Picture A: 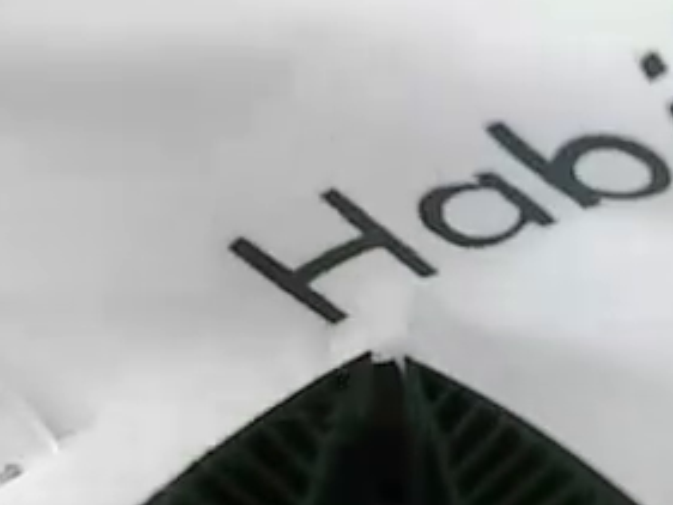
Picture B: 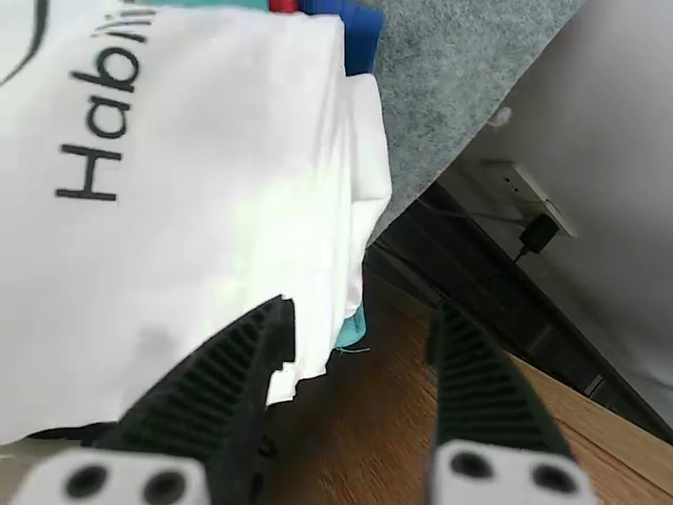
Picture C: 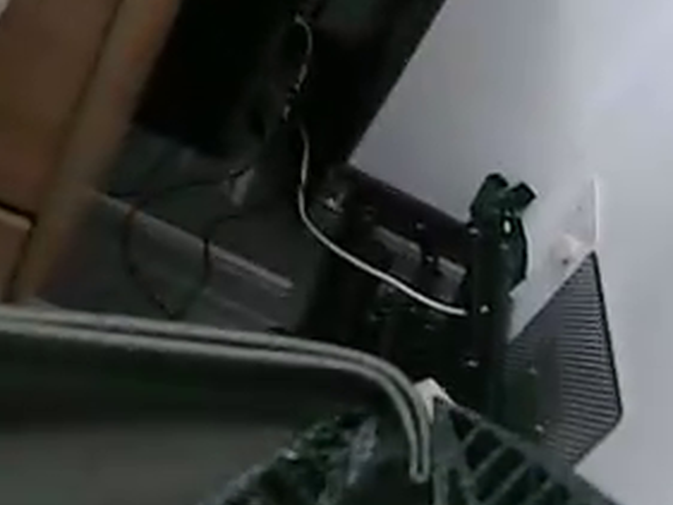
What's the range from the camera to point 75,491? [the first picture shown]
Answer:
Around 0.147 metres.
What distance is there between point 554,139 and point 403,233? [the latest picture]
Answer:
That's roughly 0.227 metres.
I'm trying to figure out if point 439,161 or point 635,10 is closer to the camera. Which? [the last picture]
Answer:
Point 635,10 is the nearer one.
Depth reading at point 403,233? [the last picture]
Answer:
Estimated at 1.354 metres.
